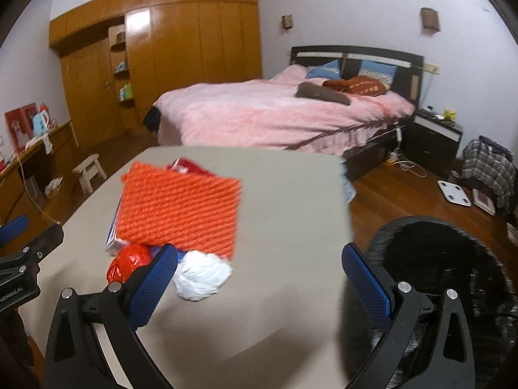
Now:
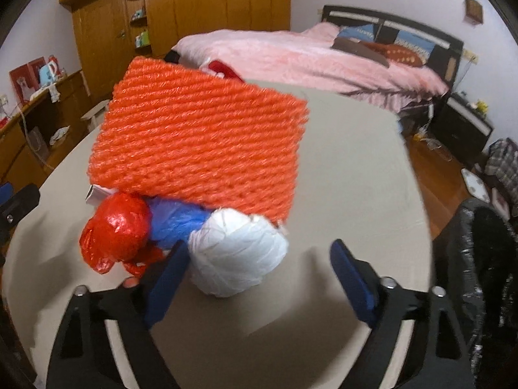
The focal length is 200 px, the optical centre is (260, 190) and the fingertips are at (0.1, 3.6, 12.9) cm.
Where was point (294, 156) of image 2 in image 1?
[234, 217]
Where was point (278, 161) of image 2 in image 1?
[223, 221]
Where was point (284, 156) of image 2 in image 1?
[227, 218]
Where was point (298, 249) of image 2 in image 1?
[239, 272]
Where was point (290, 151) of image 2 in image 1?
[231, 214]
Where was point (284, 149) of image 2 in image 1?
[227, 214]
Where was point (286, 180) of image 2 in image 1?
[229, 232]
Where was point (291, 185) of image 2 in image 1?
[233, 235]
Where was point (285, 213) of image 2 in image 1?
[230, 251]
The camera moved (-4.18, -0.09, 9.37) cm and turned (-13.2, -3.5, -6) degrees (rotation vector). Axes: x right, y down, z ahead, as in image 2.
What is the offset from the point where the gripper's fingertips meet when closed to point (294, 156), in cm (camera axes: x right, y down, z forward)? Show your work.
Match in image 1: (234, 217)
Lens distortion: small
Corrected for the turn = (234, 217) rotated by (13.2, 3.5, 6) degrees = (246, 169)
Disparity in x = 246 − 294 = -48 px
Pixels from centre = 246 − 260 = -14 px
Depth = (focal length × move right − pixels from centre × move ahead) / disparity = (200 × (-4.18) − (-14) × 9.37) / (-48) = (-836 − (-131.18)) / (-48) = -704.82 / (-48) = 14.7 cm
Right of the camera = (x − centre x) × depth / focal length = (294 − 260) × 14.7 / 200 = 2.5 cm
Down from the camera = (y − centre y) × depth / focal length = (156 − 190) × 14.7 / 200 = -2.5 cm
From the fingertips = (right, down, depth) − fingertips = (2.5, -2.5, 14.7) − (0.1, 3.6, 12.9) = (2.4, -6.1, 1.8) cm
Between the fingers? no
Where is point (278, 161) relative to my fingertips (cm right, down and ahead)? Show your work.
Match in image 1: (223, 221)
Lens distortion: small
Corrected for the turn = (223, 221) rotated by (13.2, 3.5, 6) degrees = (235, 171)
Disparity in x = 235 − 278 = -43 px
Pixels from centre = 235 − 260 = -25 px
Depth = (focal length × move right − pixels from centre × move ahead) / disparity = (200 × (-4.18) − (-25) × 9.37) / (-43) = (-836 − (-234.25)) / (-43) = -601.75 / (-43) = 14.0 cm
Right of the camera = (x − centre x) × depth / focal length = (278 − 260) × 14.0 / 200 = 1.3 cm
Down from the camera = (y − centre y) × depth / focal length = (161 − 190) × 14.0 / 200 = -2.0 cm
From the fingertips = (right, down, depth) − fingertips = (1.3, -2.0, 14.0) − (0.1, 3.6, 12.9) = (1.2, -5.6, 1.1) cm
Between the fingers? no
